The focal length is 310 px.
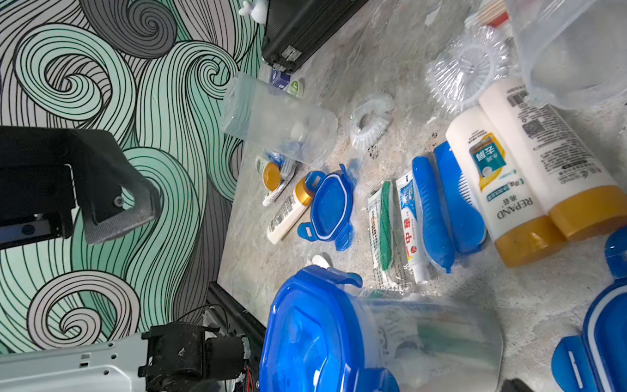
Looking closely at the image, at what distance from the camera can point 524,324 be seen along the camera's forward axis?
190 mm

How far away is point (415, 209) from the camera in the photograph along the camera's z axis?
285 mm

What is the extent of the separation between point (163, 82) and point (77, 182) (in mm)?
622

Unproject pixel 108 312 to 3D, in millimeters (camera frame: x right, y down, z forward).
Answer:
(-441, 241, 727)

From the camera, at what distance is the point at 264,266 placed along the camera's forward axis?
0.552m

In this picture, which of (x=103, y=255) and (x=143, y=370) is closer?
(x=143, y=370)

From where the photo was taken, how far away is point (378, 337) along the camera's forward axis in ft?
0.438

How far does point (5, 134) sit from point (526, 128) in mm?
305

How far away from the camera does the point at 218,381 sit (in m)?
0.514

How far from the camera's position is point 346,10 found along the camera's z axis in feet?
1.545

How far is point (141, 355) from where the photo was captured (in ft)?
1.441

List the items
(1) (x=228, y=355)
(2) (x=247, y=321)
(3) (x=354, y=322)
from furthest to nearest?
(2) (x=247, y=321) > (1) (x=228, y=355) > (3) (x=354, y=322)

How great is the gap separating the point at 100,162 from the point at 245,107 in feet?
0.717

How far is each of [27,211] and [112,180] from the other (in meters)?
0.051

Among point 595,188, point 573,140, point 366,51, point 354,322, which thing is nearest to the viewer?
point 354,322

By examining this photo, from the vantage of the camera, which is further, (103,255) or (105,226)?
(103,255)

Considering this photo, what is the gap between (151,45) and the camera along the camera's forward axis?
0.753m

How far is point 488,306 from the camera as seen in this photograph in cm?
21.3

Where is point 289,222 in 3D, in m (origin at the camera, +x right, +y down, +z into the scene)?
(-0.032, 0.039, 0.483)

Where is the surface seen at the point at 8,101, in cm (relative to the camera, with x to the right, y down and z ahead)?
(-54.4, -15.4, 65.2)

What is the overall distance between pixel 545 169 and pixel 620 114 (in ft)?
0.184

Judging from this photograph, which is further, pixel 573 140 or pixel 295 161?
pixel 295 161

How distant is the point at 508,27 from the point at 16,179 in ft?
1.160
